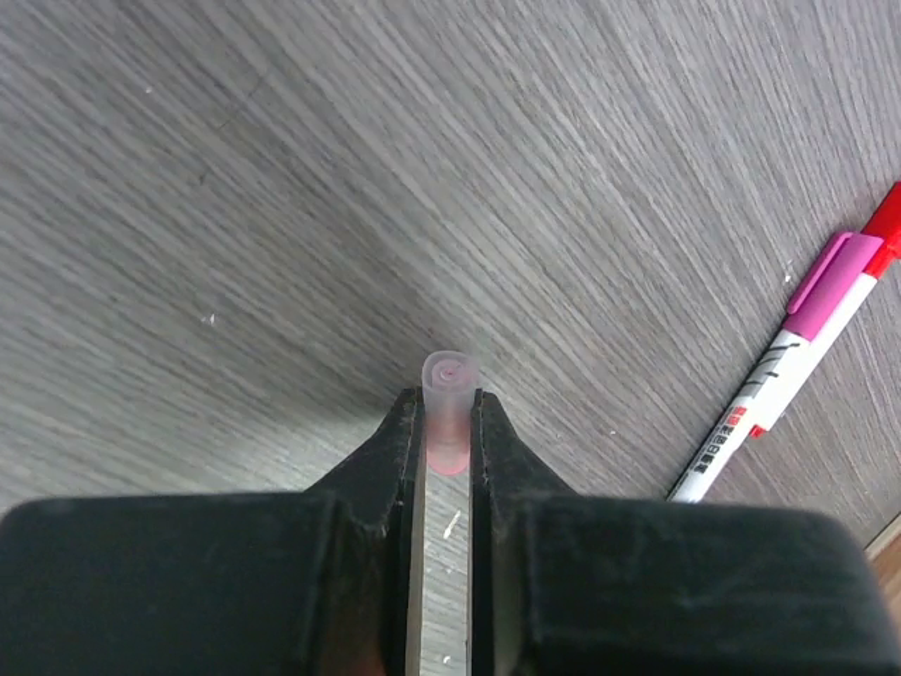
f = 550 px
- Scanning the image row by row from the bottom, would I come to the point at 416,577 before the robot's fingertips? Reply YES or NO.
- YES
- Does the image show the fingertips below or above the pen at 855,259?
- below
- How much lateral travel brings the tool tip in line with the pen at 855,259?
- 5.6 inches to the right
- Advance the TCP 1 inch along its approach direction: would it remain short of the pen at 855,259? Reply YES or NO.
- YES
